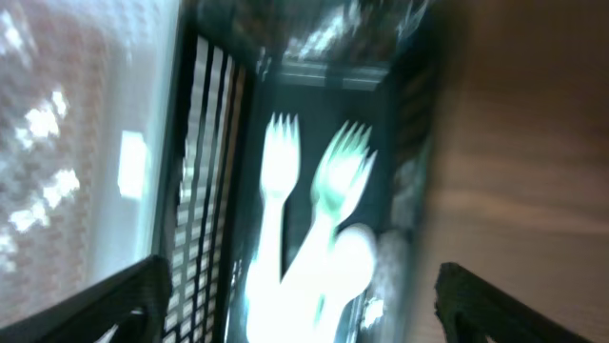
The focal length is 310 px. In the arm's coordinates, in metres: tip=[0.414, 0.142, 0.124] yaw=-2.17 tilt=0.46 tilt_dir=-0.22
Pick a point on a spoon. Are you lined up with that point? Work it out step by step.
Spoon: at (346, 257)
Spot straight below the gripper: (335, 218)
Offset right in the picture ≈ 0.008 m
Offset up in the picture ≈ -0.027 m
Picture right, in the arm's axes = (cos(yaw), sin(yaw)) = (cos(-2.17), sin(-2.17)) = (-0.564, -0.826)
Picture up, in the arm's axes = (-sin(yaw), cos(yaw)) = (0.826, -0.564)
Move = offset right · picture right + offset up · picture up = 0.008 · (-0.564, -0.826) + (-0.027) · (0.826, -0.564) = (-0.027, 0.009) m
Goal = tip + move = (0.414, 0.142) + (-0.027, 0.009) = (0.387, 0.151) m
Length of the move = √((-0.027)² + 0.009²) = 0.028 m
Lined up (within 0.02 m)? 0.028 ≥ 0.02, so no
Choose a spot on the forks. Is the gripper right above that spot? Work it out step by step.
Forks: at (277, 163)
Spot straight below the gripper: (335, 218)
Offset right in the picture ≈ -0.044 m
Offset up in the picture ≈ 0.039 m
Picture right, in the arm's axes = (cos(yaw), sin(yaw)) = (cos(-2.17), sin(-2.17)) = (-0.564, -0.826)
Picture up, in the arm's axes = (-sin(yaw), cos(yaw)) = (0.826, -0.564)
Move = offset right · picture right + offset up · picture up = -0.044 · (-0.564, -0.826) + 0.039 · (0.826, -0.564) = (0.057, 0.014) m
Goal = tip + move = (0.414, 0.142) + (0.057, 0.014) = (0.471, 0.156) m
Length of the move = √(0.057² + 0.014²) = 0.059 m
Lined up (within 0.02 m)? 0.059 ≥ 0.02, so no
